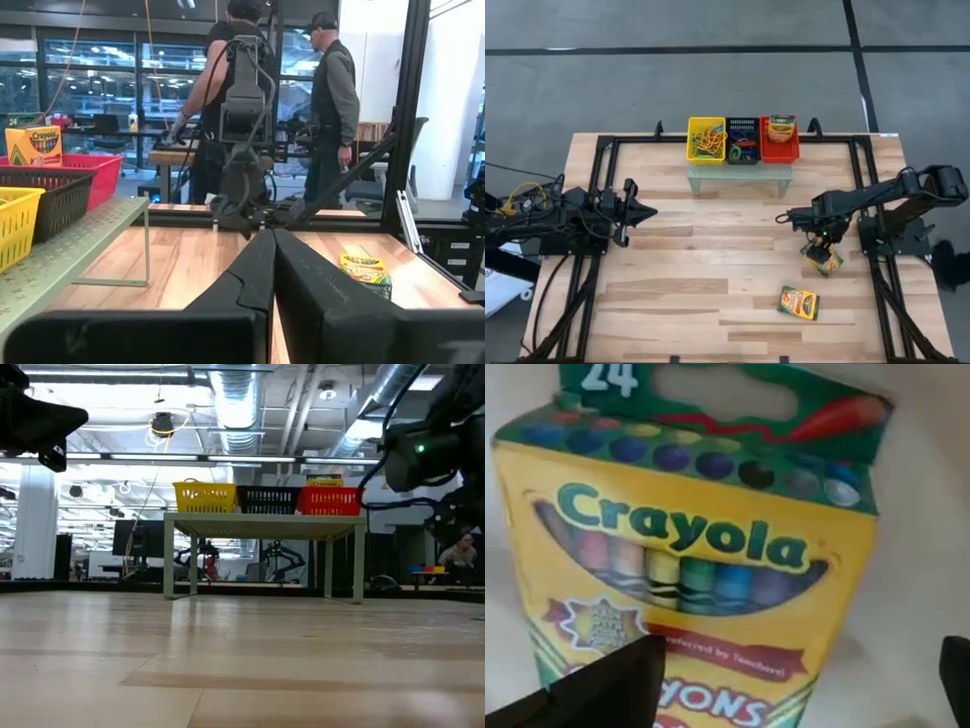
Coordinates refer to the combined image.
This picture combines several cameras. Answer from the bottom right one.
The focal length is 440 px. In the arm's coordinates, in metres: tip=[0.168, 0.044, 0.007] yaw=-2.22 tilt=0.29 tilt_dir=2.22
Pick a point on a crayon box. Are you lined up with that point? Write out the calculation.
Crayon box: at (693, 562)
Where the gripper would land: (805, 652)
Error right in the image: about -0.025 m
Error up in the image: about 0.028 m
Image right, in the arm's axes = (cos(yaw), sin(yaw)) = (cos(-2.22), sin(-2.22)) = (-0.605, -0.797)
Image up, in the arm's axes = (-sin(yaw), cos(yaw)) = (0.797, -0.605)
Move = error right * image right + error up * image up = -0.025 * (-0.605, -0.797) + 0.028 * (0.797, -0.605) = (0.037, 0.003) m
Target = tip + move = (0.168, 0.044) + (0.037, 0.003) = (0.205, 0.047) m
Length of the move = sqrt(0.037^2 + 0.003^2) = 0.037 m
Lined up (within 0.02 m)? 0.037 >= 0.02, so no
